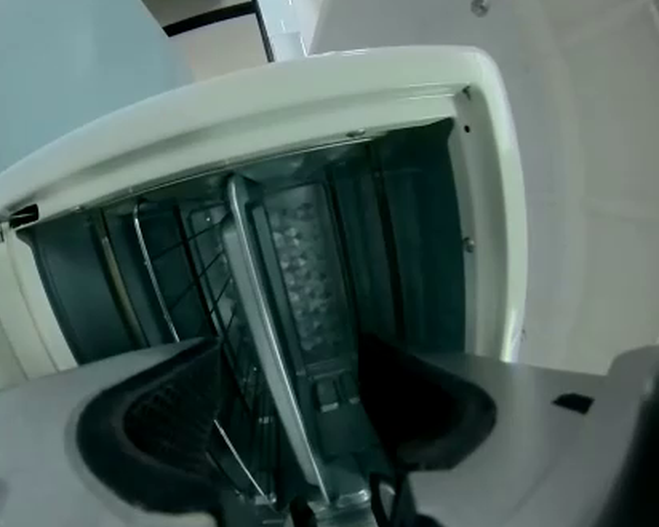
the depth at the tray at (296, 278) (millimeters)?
345
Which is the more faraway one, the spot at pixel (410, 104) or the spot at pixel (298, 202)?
spot at pixel (298, 202)
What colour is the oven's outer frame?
The oven's outer frame is white.
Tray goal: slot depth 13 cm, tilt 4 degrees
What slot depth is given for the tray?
The slot depth given for the tray is 13 cm.
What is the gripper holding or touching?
It seems to have a metal tray between its fingers, though the contact point is hard to see.
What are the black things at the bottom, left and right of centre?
The gripper's fingers
